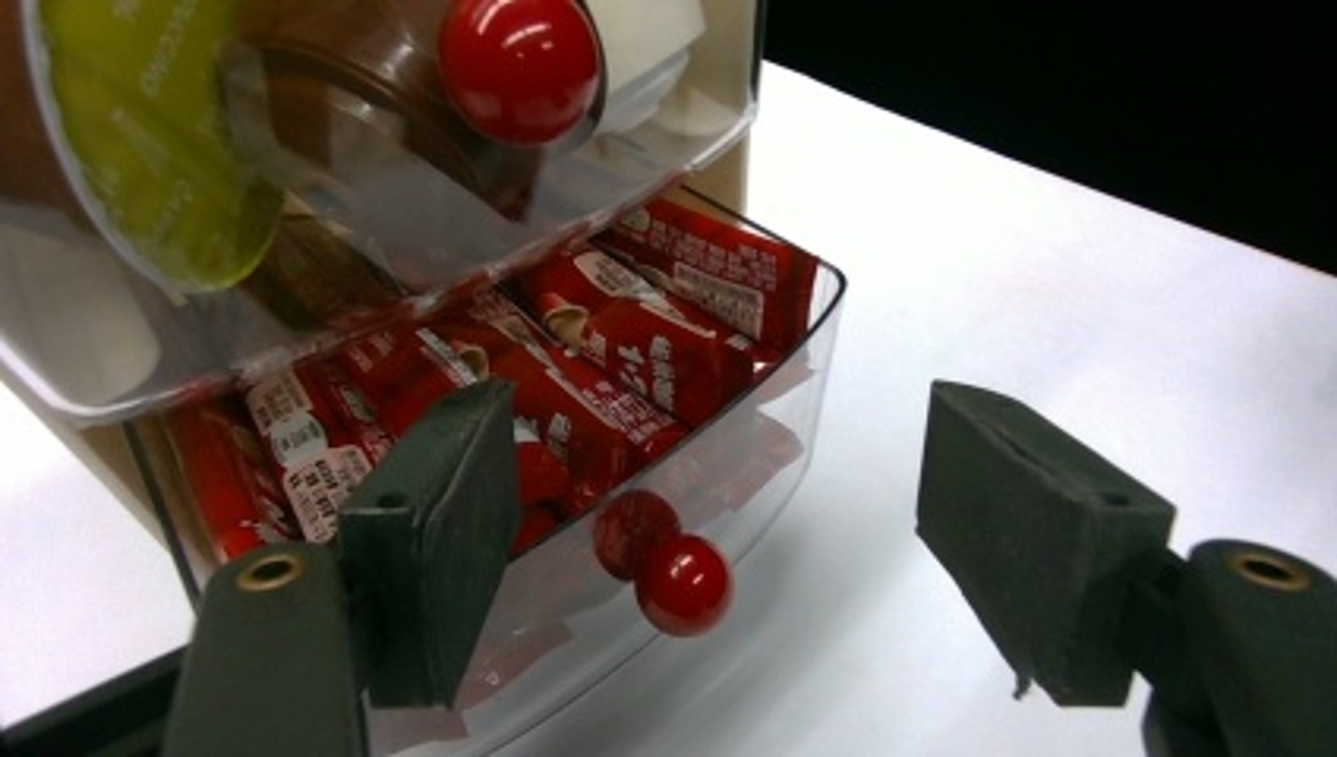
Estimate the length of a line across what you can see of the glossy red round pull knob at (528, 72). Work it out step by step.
Physical span ≈ 1.7 cm
Edges: (443, 72), (600, 72)
Span in the image = 600 − 443 = 157 px
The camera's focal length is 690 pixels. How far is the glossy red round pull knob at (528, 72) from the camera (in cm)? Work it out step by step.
Distance = focal length × physical span ÷ span in the image = 690 × 1.7 ÷ 157 = 7.5 cm
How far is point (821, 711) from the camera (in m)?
0.158
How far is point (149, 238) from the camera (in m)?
0.079
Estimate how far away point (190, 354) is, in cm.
9.0
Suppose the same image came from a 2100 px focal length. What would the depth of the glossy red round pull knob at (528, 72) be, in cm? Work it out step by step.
Distance = focal length × physical span ÷ span in the image = 2100 × 1.7 ÷ 157 = 22.7 cm
